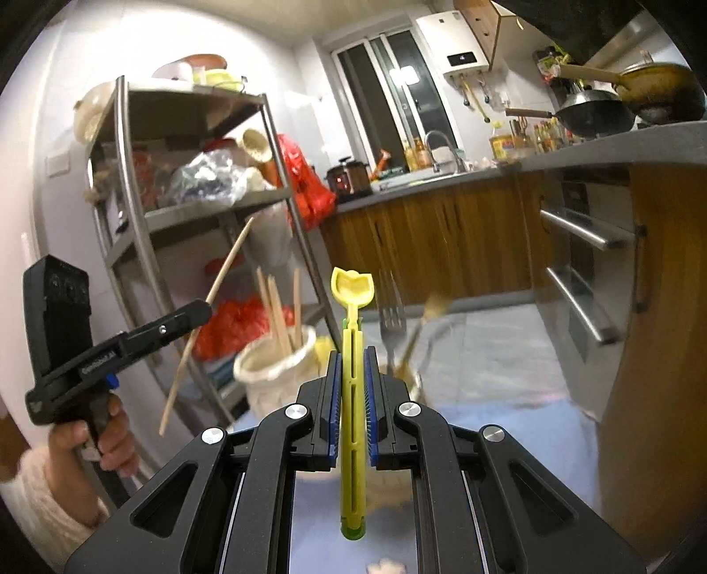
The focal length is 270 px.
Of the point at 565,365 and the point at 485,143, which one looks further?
the point at 485,143

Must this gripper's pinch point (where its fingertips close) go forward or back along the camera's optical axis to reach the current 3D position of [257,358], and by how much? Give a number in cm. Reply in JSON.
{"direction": "forward", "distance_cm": 11.8}

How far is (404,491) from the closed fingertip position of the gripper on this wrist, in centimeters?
14.9

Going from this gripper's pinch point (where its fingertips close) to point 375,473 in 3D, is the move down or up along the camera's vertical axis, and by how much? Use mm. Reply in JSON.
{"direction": "down", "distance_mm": 100}

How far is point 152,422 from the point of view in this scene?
2.035ft

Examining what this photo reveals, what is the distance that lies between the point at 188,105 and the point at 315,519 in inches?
37.67

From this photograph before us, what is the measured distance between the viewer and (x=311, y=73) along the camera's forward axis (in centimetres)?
163.1

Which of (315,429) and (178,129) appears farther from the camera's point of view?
(178,129)

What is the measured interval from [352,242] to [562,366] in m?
1.300

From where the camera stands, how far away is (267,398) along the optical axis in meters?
0.199

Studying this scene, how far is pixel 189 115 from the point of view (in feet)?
2.039

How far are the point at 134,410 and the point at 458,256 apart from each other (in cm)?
160.8

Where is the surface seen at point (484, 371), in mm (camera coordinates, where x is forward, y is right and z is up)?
(1019, 548, -333)

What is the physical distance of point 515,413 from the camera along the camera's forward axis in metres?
0.237

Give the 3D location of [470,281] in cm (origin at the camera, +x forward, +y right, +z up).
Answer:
(144.2, 65.3, 5.9)

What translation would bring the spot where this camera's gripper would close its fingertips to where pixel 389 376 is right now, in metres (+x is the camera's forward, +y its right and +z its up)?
(-0.031, 0.012, 0.005)

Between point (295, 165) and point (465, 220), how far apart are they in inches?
37.26

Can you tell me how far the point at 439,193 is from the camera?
1.323 m

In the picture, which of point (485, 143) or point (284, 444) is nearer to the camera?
point (284, 444)

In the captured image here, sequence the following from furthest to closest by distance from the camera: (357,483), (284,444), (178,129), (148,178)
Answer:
(178,129), (148,178), (357,483), (284,444)

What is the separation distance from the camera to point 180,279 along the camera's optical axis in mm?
812

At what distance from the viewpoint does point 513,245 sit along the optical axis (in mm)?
1266

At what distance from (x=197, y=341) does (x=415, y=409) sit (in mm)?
732

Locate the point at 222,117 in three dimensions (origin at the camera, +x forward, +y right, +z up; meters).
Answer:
(0.751, -0.479, 0.631)

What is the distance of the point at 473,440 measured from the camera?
0.069 metres

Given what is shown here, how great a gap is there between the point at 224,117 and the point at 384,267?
118.0 centimetres

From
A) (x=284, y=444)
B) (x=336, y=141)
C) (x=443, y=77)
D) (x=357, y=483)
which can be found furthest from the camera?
(x=336, y=141)
